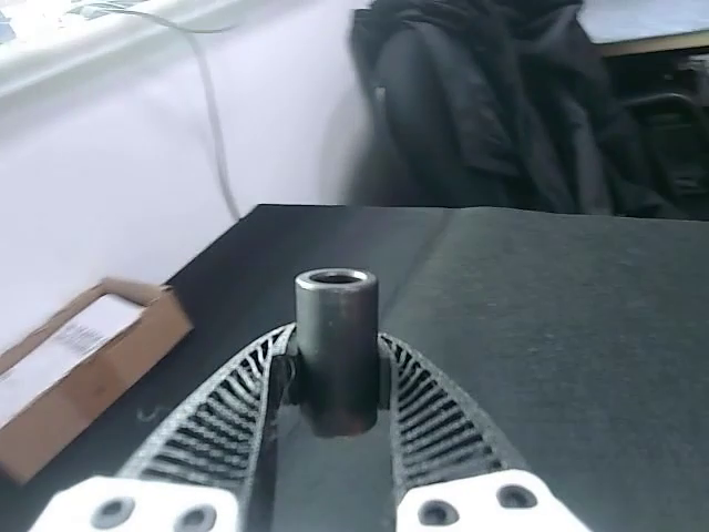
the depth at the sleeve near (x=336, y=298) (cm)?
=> I'd estimate 11.5 cm.
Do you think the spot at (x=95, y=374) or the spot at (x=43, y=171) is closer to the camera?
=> The spot at (x=95, y=374) is closer.
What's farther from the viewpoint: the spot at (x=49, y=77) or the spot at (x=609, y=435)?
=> The spot at (x=49, y=77) is the farther one.
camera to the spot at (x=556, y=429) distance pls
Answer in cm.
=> It's 30.0 cm away.
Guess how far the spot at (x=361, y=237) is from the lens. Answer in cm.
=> Close to 52.7 cm.
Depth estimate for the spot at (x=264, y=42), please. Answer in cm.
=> Maybe 69.2 cm.
